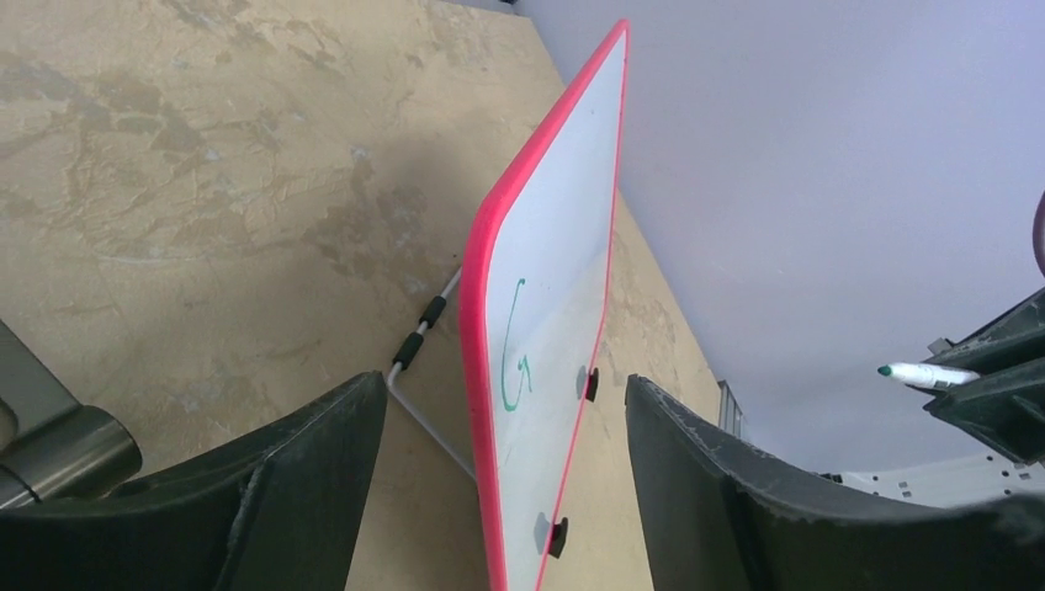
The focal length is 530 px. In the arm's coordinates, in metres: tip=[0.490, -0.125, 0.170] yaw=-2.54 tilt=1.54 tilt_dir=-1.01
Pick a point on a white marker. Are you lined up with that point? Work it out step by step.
White marker: at (919, 374)
Where the gripper would land if lowered vertically: (487, 393)
Error right in the image ≈ 0.169 m
Error up in the image ≈ 0.045 m
Image right, in the arm's axes = (cos(yaw), sin(yaw)) = (cos(-2.54), sin(-2.54)) = (-0.824, -0.566)
Image up, in the arm's axes = (-sin(yaw), cos(yaw)) = (0.566, -0.824)
Move = error right × image right + error up × image up = 0.169 × (-0.824, -0.566) + 0.045 × (0.566, -0.824) = (-0.114, -0.133) m
Goal = tip + move = (0.490, -0.125) + (-0.114, -0.133) = (0.376, -0.258) m
Distance to move = √((-0.114)² + (-0.133)²) = 0.175 m
Lined up (within 0.02 m)? 0.175 ≥ 0.02, so no
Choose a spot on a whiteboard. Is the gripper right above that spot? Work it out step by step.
Whiteboard: at (509, 356)
Where the gripper would land if lowered vertically: (487, 393)
Error right in the image ≈ 0.012 m
Error up in the image ≈ 0.020 m
Image right, in the arm's axes = (cos(yaw), sin(yaw)) = (cos(-2.54), sin(-2.54)) = (-0.824, -0.566)
Image up, in the arm's axes = (-sin(yaw), cos(yaw)) = (0.566, -0.824)
Move = error right × image right + error up × image up = 0.012 × (-0.824, -0.566) + 0.020 × (0.566, -0.824) = (0.001, -0.023) m
Goal = tip + move = (0.490, -0.125) + (0.001, -0.023) = (0.491, -0.148) m
Distance to move = √(0.001² + (-0.023)²) = 0.023 m
Lined up (within 0.02 m)? 0.023 ≥ 0.02, so no
